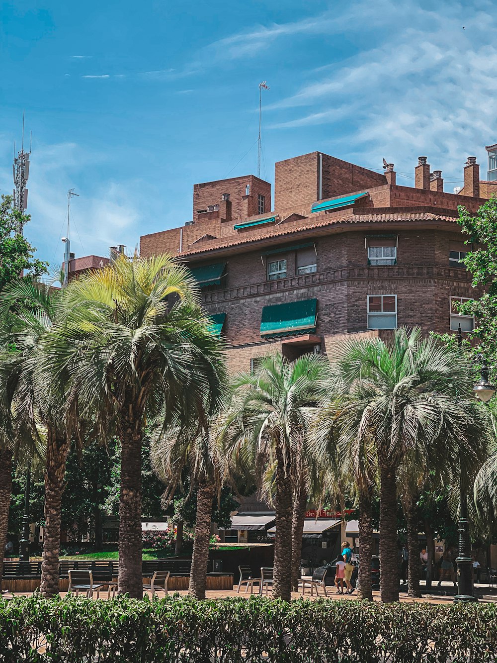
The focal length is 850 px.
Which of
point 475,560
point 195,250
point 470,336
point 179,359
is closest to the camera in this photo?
point 179,359

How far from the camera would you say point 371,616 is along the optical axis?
11617mm

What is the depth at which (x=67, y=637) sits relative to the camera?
9875 millimetres

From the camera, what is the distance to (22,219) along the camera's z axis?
35.9m

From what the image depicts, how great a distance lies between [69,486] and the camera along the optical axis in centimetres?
4741

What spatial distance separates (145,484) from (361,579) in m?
19.8

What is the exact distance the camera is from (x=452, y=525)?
1321 inches

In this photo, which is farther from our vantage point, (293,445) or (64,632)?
(293,445)

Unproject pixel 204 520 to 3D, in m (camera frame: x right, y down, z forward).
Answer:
(-1.21, 5.17, 23.25)

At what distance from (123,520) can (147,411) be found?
2.40 meters

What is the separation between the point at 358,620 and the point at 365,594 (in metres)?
11.4

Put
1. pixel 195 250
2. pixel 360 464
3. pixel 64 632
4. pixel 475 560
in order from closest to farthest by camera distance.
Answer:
1. pixel 64 632
2. pixel 360 464
3. pixel 475 560
4. pixel 195 250

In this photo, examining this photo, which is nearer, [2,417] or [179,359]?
[179,359]

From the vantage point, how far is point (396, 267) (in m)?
45.3

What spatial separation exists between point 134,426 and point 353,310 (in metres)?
30.8

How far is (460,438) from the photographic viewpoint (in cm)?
1684

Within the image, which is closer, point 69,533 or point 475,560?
point 475,560

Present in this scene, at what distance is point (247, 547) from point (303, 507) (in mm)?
14434

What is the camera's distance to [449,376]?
18047mm

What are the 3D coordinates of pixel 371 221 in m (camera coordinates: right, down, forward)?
(6.54, -5.86, 45.44)

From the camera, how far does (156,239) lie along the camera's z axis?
66.1 metres

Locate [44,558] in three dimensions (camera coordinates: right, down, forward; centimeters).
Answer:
(-473, 525, 1973)

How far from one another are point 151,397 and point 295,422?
230 inches
